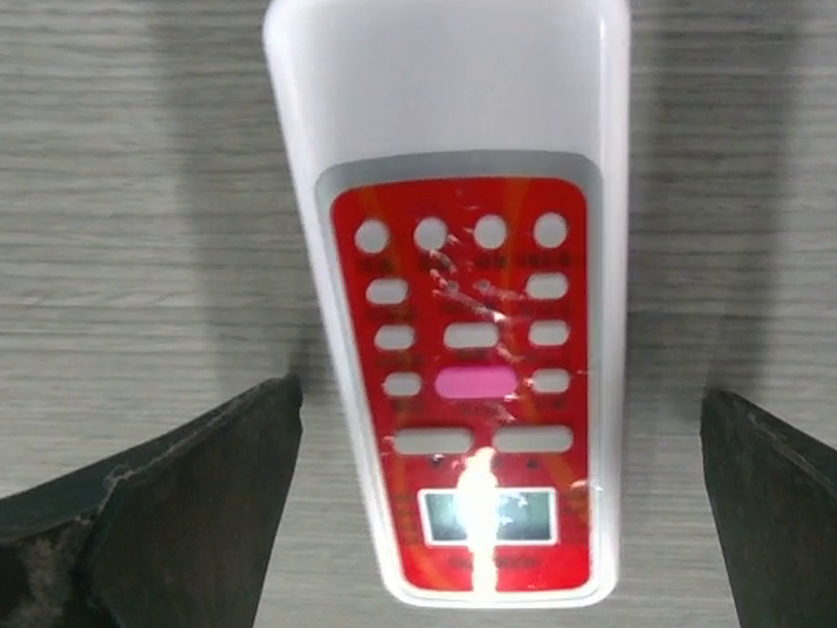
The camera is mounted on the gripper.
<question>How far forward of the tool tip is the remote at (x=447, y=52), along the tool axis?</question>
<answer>around 1.4cm</answer>
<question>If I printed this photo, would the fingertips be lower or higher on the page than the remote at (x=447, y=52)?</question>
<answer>lower</answer>
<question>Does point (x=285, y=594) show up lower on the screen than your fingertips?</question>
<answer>yes</answer>
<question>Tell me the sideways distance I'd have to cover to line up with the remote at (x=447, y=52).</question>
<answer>0.6cm left</answer>
